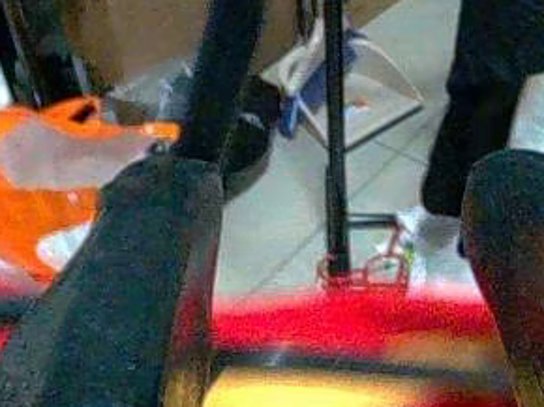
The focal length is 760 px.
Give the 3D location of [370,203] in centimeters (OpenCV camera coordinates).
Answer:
(15.6, -0.2, 120.4)

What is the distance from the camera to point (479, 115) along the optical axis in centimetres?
81.9

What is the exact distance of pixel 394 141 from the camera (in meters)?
1.29

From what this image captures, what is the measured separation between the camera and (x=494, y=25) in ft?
2.41

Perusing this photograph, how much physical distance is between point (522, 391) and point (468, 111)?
773 millimetres

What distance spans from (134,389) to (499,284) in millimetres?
50

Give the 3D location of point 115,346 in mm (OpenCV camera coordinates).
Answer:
(-13, 11, 64)

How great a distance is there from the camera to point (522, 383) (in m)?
0.09

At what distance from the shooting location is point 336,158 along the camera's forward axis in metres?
1.00

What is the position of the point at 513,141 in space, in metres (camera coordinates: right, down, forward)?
(0.261, -0.068, 0.810)

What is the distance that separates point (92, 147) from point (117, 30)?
0.943 ft

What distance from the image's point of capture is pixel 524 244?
0.282ft

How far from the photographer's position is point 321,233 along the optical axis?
1172mm

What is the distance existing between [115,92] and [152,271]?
1.17 meters

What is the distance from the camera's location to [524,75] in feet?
2.45

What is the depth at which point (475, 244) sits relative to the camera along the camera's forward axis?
10.5cm
